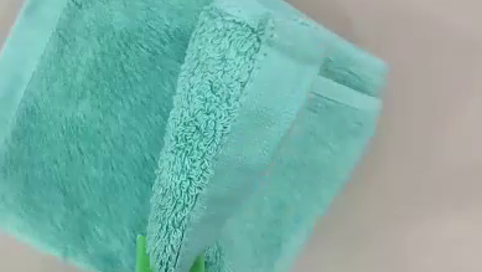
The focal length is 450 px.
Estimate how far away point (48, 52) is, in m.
0.206
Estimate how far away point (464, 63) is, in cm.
21.7
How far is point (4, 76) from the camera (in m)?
0.216
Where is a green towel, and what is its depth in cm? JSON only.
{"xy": [150, 118], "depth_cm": 20.8}
